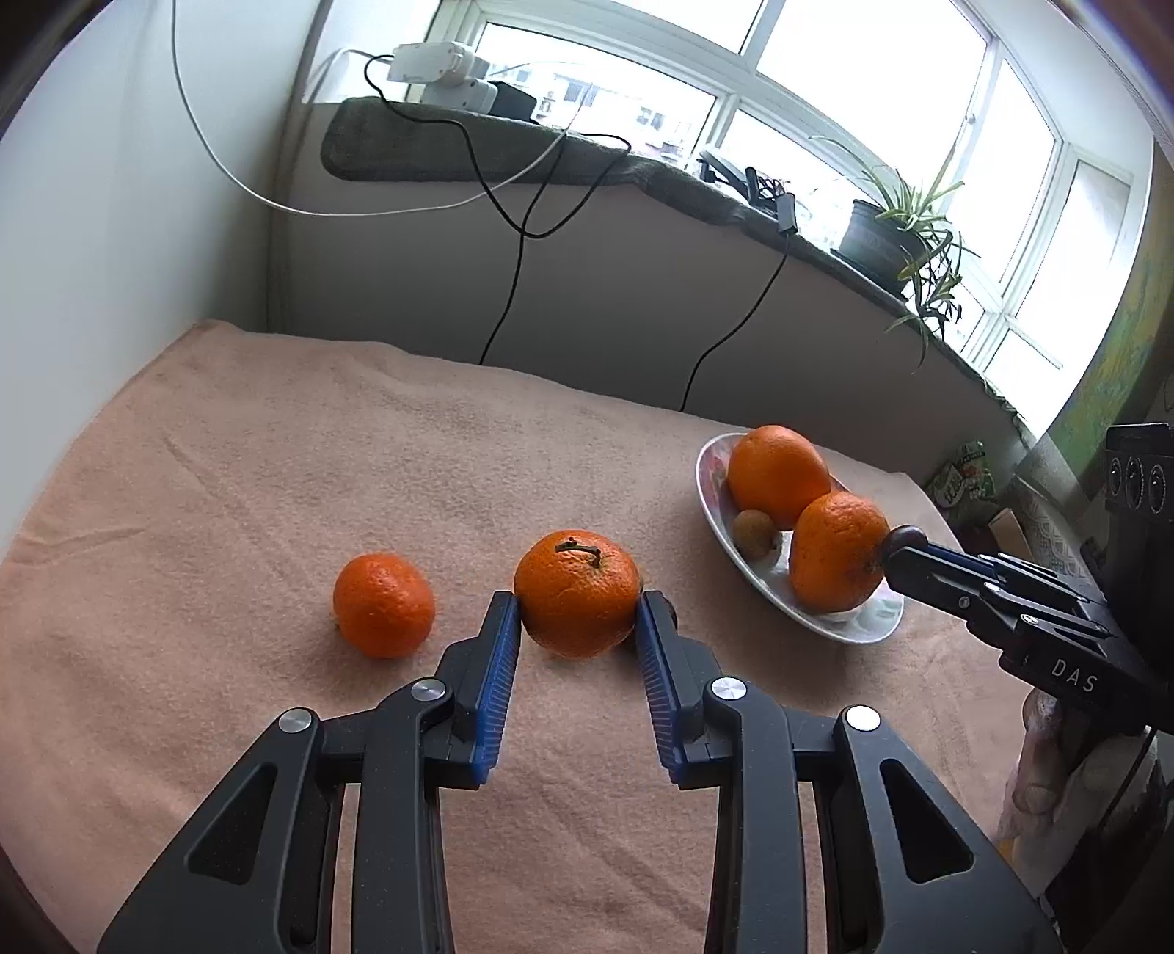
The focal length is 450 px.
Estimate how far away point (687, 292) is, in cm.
44.5
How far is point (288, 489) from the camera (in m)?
0.20
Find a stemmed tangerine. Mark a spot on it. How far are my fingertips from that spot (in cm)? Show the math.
Where the fingertips would meet: pixel (577, 606), depth: about 13.1 cm
Stemmed tangerine: pixel (578, 593), depth: about 11.4 cm
Forward = object depth - fingertip depth = 11.4 - 13.1 = -1.7 cm
Right of the fingertips: about 0.0 cm
Down from the fingertips: about -0.8 cm
Distance = sqrt(forward^2 + right^2 + down^2) = sqrt((-1.7)^2 + 0.0^2 + (-0.8)^2) = 1.9 cm
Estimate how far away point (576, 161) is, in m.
0.34
